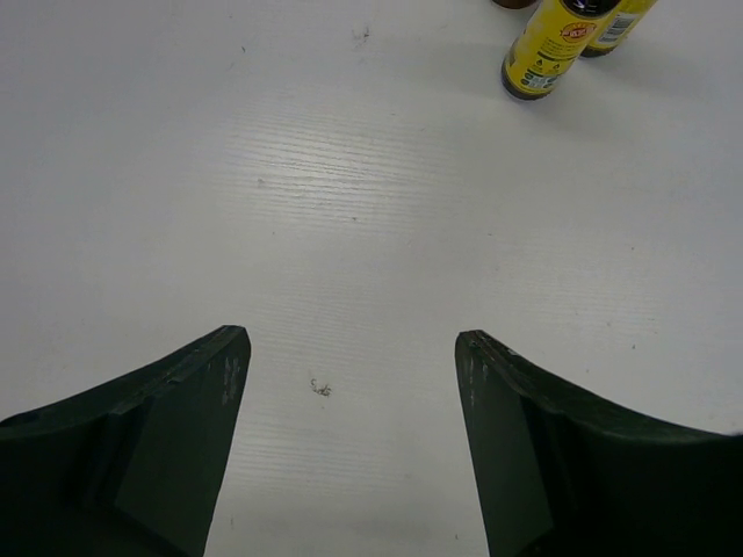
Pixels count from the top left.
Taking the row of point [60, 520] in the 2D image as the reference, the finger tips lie above it.
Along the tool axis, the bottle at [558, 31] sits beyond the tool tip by 20 centimeters.
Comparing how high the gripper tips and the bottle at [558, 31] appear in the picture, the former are lower.
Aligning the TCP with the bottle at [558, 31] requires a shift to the right.
